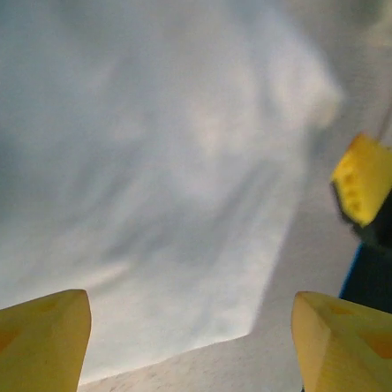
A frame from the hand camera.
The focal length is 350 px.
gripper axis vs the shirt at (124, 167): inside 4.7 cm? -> yes
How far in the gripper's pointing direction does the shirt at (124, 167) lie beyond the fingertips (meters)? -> approximately 0.090 m
